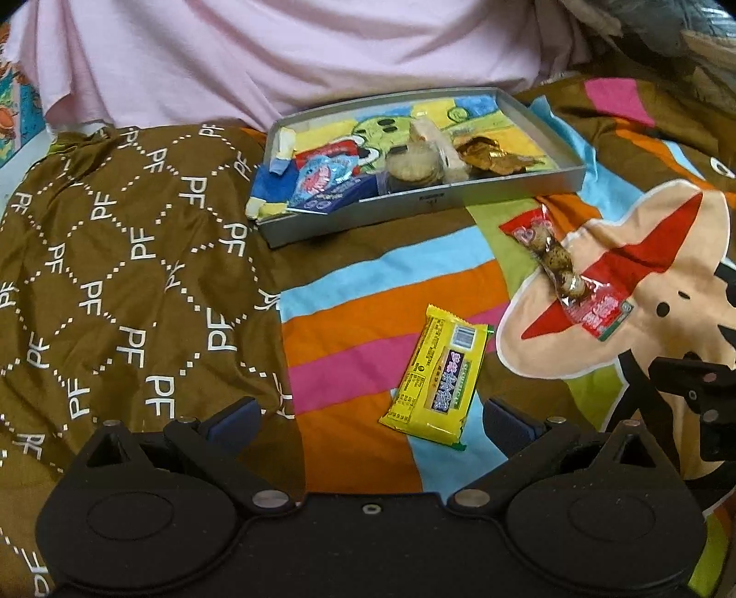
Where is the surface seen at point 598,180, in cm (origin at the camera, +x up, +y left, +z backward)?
(16.3, -26.9, -32.1)

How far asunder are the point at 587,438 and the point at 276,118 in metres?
0.51

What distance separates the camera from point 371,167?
0.37 m

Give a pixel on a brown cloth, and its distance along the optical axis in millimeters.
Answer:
(115, 258), 245 millimeters

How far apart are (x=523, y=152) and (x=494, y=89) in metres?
0.15

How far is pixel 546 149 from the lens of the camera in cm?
34.7

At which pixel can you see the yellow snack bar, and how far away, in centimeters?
(435, 376), 23.0 centimeters

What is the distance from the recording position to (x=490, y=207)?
0.31 meters

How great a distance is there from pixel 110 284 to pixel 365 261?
23.4cm

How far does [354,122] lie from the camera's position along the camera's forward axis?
0.44 metres

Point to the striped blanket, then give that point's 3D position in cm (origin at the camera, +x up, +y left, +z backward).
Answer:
(368,294), at (1.8, 0.3, -27.8)

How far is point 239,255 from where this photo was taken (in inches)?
10.84

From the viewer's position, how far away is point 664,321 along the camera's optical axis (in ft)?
0.67

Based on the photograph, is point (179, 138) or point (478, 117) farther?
point (478, 117)

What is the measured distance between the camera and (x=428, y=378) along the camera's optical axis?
230 millimetres

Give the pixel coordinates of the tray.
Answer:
(428, 203)

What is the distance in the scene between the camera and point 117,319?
0.750ft

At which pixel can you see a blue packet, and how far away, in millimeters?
(322, 177), 320 millimeters

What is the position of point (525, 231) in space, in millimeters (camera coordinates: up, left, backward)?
(78, -140, -287)

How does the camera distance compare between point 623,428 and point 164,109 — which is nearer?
point 623,428

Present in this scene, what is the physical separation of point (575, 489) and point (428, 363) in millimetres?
184

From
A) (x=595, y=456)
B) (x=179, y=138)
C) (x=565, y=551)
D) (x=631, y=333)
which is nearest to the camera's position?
(x=565, y=551)
